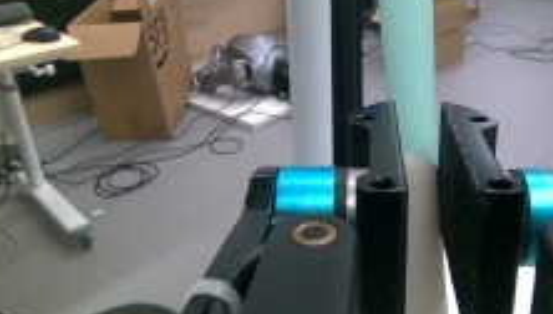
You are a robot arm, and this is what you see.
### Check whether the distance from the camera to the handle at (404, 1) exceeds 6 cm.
Yes

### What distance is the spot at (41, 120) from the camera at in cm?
258 cm

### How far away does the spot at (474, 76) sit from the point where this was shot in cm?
299 cm

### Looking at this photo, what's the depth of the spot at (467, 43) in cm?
355 cm

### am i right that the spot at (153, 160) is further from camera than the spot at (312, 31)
Yes

